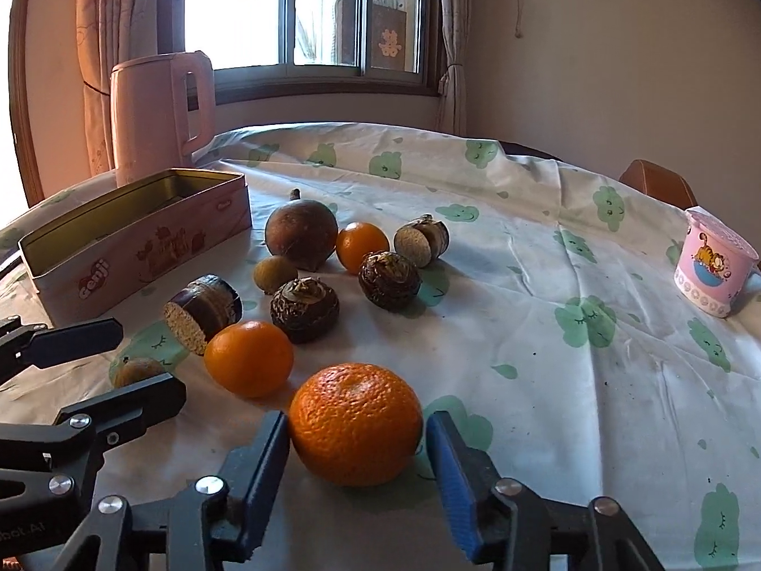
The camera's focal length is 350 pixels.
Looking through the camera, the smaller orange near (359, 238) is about 216mm away.
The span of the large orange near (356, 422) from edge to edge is 43mm.
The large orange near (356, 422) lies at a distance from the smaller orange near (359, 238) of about 143mm.
